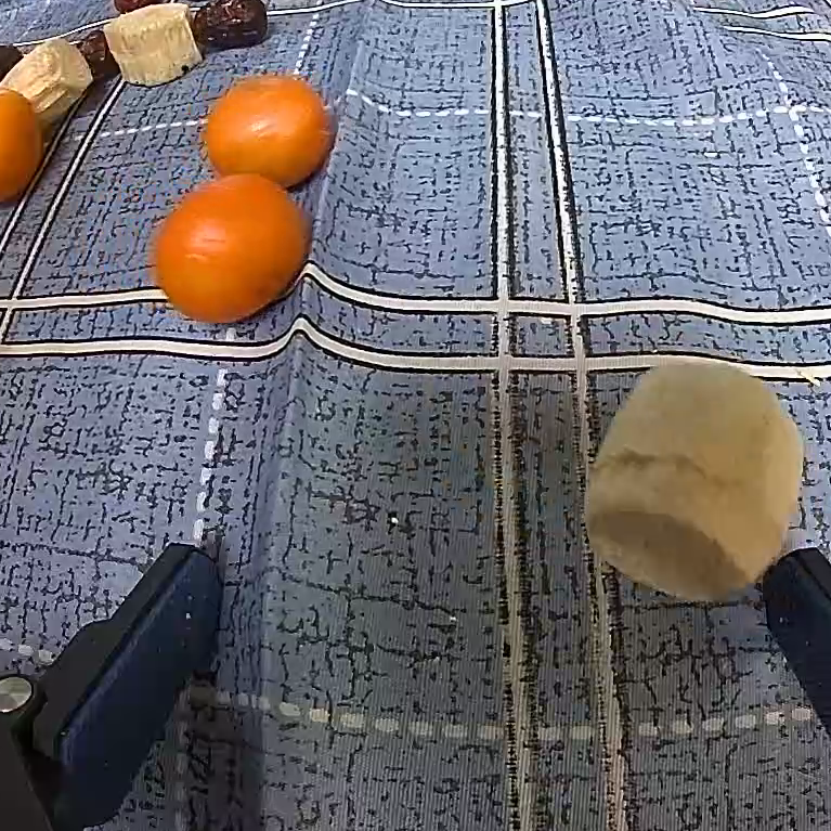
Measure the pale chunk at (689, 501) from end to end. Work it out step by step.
Actual size ~ 3.8 cm
Endpoints: (659, 592), (736, 367)
Apparent size = sqrt((736 - 659)**2 + (592 - 367)**2) = 238 px
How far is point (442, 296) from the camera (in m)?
0.146
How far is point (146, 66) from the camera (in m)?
0.192
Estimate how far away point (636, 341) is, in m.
0.138
